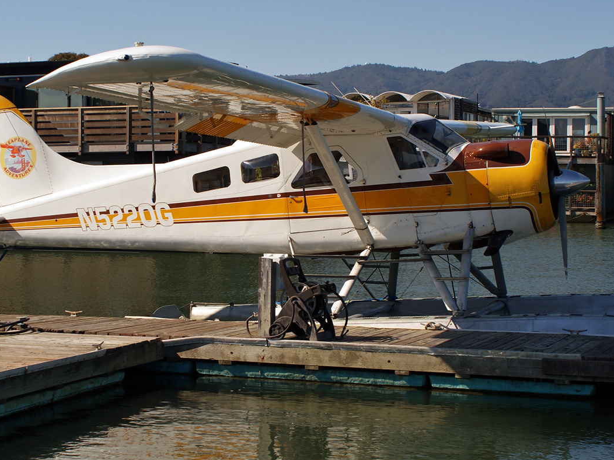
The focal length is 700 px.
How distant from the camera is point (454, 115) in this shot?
1310 inches

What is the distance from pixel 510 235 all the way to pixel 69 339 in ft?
17.9

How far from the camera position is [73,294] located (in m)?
14.9

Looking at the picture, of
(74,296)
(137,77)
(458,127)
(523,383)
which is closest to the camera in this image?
(137,77)

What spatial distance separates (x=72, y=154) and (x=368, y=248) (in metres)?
19.8

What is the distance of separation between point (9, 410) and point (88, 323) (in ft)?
8.96

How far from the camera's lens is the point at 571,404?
22.9ft

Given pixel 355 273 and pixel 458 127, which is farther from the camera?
pixel 458 127

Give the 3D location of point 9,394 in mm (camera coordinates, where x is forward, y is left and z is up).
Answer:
(6215, 2707, -1497)

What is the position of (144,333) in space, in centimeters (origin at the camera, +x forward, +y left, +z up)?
(841, 198, -127)

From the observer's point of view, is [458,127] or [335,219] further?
[458,127]

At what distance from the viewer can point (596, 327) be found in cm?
833

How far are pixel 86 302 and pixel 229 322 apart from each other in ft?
18.3

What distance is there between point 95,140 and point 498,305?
62.7 feet

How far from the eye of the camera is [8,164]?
34.2ft

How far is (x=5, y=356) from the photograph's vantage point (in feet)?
22.7

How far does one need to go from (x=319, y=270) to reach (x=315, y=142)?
10.2m

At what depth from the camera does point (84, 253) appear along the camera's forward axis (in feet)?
75.2

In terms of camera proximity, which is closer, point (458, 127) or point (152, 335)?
point (152, 335)

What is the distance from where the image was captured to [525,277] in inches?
670

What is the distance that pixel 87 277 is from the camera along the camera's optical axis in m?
17.5

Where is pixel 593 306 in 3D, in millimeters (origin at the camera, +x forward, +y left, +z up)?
(9399, -3764, -1009)

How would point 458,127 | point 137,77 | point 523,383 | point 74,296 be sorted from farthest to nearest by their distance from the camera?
point 74,296 → point 458,127 → point 523,383 → point 137,77
